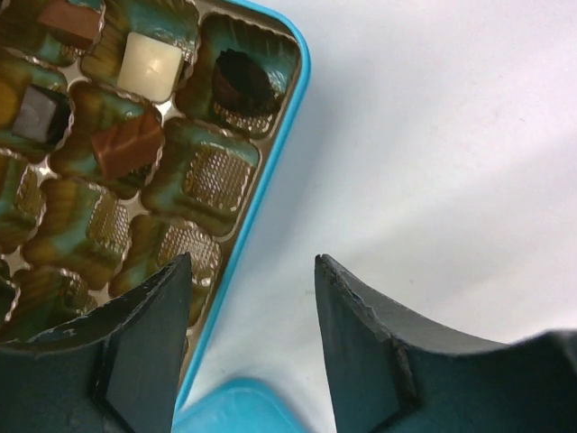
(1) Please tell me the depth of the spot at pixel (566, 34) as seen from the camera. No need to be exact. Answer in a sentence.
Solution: The spot at pixel (566, 34) appears at a camera distance of 0.20 meters.
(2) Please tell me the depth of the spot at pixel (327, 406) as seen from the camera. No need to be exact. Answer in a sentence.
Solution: The spot at pixel (327, 406) appears at a camera distance of 0.22 meters.
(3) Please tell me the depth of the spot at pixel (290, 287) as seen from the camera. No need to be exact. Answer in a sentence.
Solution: The spot at pixel (290, 287) appears at a camera distance of 0.22 meters.
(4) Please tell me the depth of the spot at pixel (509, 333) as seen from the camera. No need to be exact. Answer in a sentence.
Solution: The spot at pixel (509, 333) appears at a camera distance of 0.22 meters.
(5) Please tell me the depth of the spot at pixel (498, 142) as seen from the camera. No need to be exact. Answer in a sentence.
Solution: The spot at pixel (498, 142) appears at a camera distance of 0.21 meters.
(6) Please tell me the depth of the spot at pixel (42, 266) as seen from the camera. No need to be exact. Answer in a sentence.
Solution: The spot at pixel (42, 266) appears at a camera distance of 0.18 meters.
